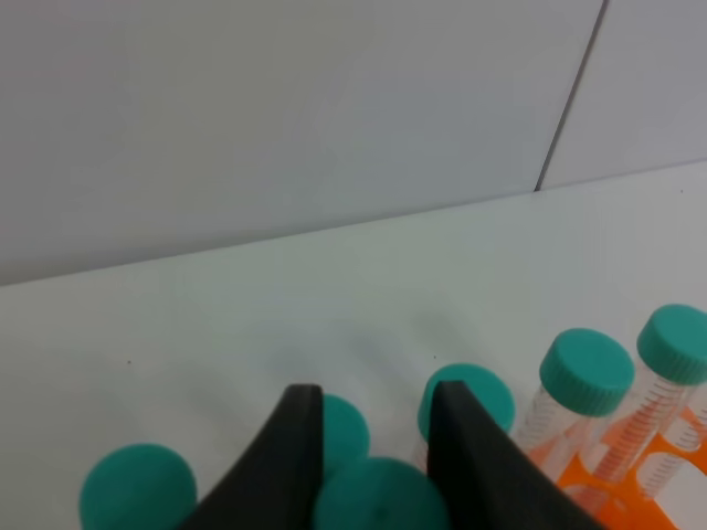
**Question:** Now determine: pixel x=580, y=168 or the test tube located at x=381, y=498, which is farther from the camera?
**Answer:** pixel x=580, y=168

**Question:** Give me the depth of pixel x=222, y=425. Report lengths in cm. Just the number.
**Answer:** 30.7

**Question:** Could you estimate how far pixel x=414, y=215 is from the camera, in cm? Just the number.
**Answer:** 46.6

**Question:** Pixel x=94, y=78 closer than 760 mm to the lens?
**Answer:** yes

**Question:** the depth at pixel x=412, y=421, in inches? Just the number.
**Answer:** 12.8

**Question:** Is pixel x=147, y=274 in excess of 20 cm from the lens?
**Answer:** yes

